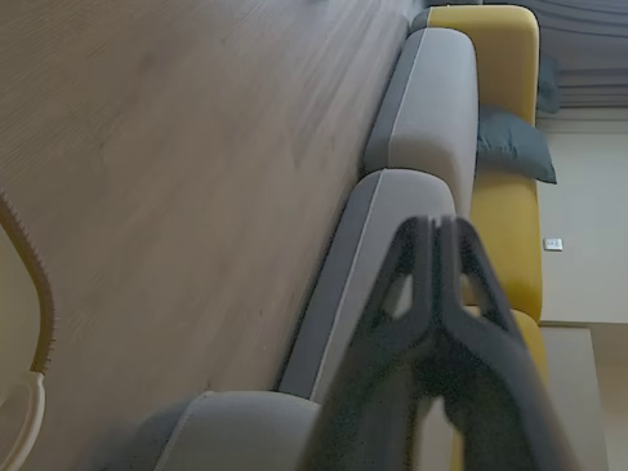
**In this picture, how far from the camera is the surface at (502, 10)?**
Estimated at 2.862 meters.

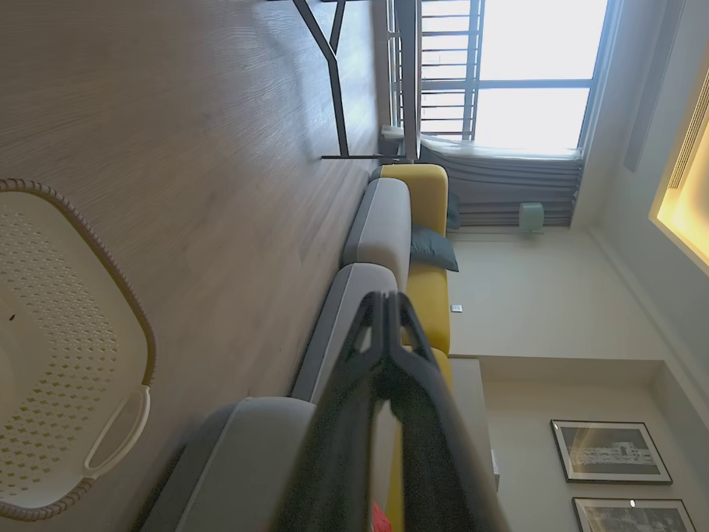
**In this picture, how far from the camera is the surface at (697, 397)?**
Estimated at 2.230 meters.

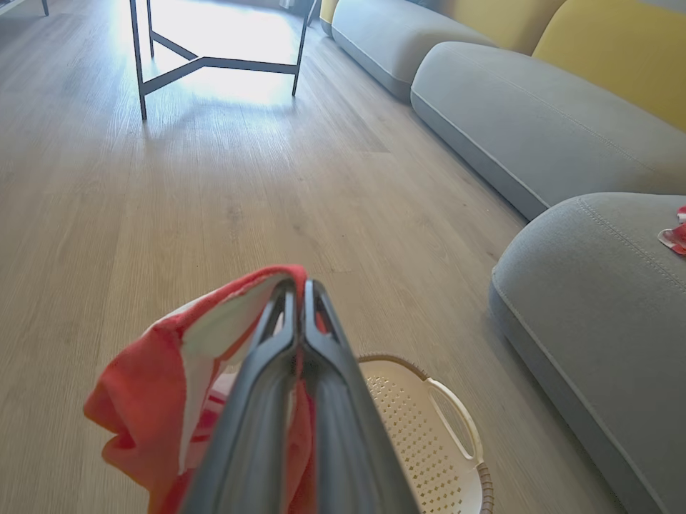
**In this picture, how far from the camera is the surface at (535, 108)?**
Estimated at 1.108 meters.

